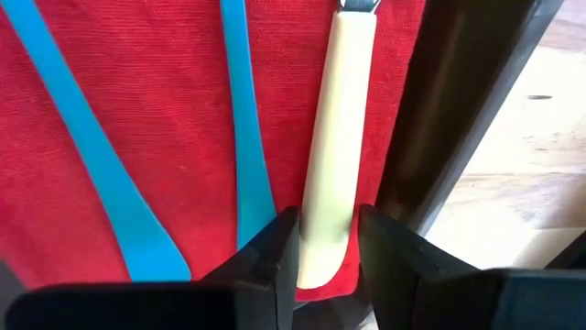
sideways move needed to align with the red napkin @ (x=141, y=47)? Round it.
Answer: Close to 5 cm to the left.
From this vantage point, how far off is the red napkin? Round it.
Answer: I'd say 7 cm.
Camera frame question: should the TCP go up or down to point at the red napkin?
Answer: Looks like up.
